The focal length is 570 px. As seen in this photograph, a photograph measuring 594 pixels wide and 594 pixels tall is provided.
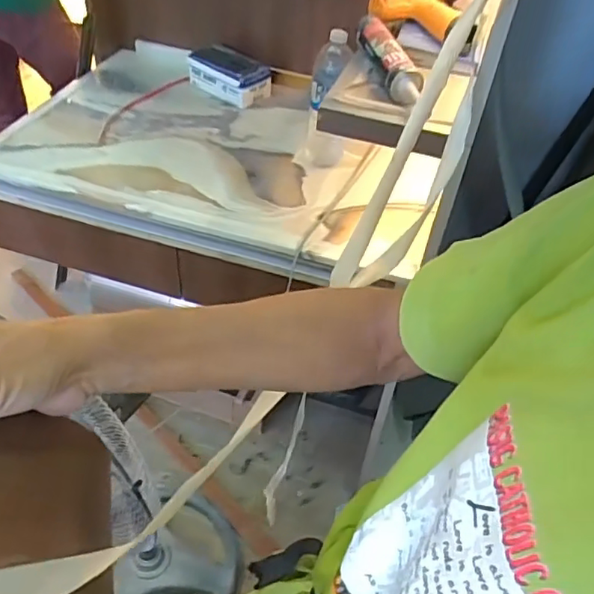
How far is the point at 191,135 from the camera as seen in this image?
1.24 meters

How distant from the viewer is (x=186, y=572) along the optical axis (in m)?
1.32

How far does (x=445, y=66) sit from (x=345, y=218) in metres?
0.44

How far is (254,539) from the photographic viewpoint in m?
1.45

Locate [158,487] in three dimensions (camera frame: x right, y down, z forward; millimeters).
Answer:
(-371, 510, 1497)

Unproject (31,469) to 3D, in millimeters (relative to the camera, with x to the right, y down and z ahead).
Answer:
(-150, 98, 317)

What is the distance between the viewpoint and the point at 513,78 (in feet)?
3.96

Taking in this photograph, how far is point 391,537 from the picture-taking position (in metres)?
0.33

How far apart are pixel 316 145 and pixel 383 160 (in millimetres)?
153

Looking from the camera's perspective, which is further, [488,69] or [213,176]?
[213,176]

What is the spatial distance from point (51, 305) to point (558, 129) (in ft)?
5.35

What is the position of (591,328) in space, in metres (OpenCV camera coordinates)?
(0.116, 0.013, 0.227)

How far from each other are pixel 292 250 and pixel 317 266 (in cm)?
5.6

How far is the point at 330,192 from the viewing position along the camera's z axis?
1.14 meters

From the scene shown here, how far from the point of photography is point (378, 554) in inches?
13.12

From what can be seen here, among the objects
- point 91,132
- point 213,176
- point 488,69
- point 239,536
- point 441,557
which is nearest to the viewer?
point 441,557

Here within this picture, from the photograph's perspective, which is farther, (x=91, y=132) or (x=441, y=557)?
(x=91, y=132)

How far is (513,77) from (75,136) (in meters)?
0.93

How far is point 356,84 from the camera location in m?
0.87

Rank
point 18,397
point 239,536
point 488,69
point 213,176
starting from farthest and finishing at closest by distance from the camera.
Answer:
point 239,536
point 213,176
point 488,69
point 18,397

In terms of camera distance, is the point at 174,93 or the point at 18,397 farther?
the point at 174,93

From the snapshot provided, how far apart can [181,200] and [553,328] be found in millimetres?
925

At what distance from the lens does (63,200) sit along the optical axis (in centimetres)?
111.6
